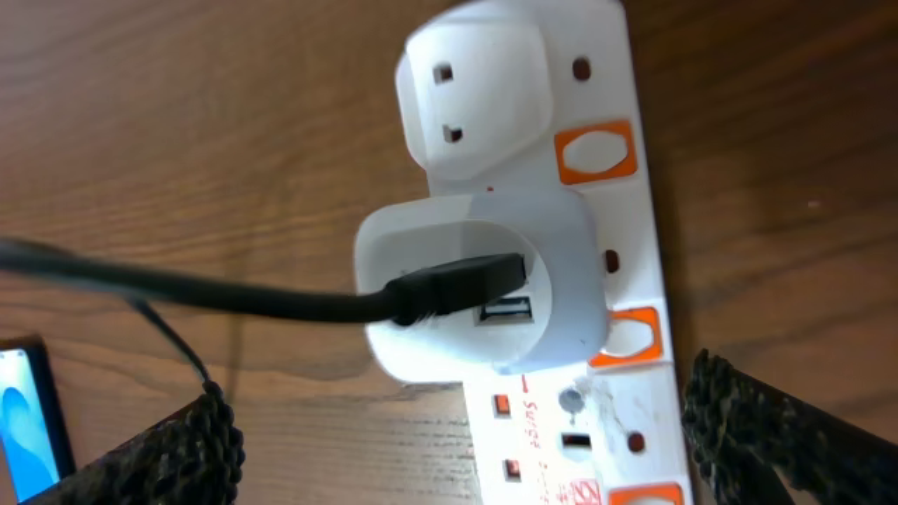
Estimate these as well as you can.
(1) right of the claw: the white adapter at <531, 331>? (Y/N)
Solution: Y
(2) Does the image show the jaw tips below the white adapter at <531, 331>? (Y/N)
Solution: Y
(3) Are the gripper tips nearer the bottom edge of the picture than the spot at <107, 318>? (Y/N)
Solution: Y
